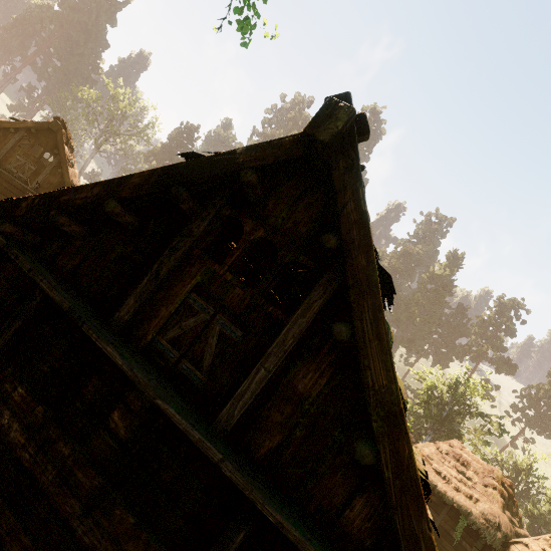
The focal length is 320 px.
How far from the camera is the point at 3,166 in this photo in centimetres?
1837

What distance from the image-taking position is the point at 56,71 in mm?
68858

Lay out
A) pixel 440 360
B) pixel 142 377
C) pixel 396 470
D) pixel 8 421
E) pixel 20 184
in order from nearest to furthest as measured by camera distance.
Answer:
pixel 396 470 < pixel 142 377 < pixel 8 421 < pixel 20 184 < pixel 440 360

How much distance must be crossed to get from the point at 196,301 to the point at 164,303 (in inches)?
19.2

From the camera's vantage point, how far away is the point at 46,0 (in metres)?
68.4

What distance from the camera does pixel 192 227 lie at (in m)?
4.66

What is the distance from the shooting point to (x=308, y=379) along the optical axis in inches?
155

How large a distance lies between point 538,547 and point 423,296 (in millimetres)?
52738

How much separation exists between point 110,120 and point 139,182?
7322 cm

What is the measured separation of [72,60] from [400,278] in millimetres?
83663

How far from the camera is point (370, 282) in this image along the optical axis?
3574 millimetres

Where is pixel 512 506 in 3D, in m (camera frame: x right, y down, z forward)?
(14.35, 14.01, 19.41)

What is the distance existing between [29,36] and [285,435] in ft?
318

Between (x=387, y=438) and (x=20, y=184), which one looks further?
(x=20, y=184)

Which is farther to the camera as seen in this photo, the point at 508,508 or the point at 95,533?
the point at 508,508

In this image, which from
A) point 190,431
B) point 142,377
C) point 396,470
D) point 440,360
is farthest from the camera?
point 440,360

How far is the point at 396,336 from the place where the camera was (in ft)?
219

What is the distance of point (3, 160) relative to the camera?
18300 mm

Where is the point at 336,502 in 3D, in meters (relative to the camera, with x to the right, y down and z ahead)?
(0.69, 2.54, 3.54)

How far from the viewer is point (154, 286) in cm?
453

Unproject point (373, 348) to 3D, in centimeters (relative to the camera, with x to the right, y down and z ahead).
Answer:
(103, 78, 338)

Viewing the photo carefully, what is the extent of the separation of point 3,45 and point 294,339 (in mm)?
97569
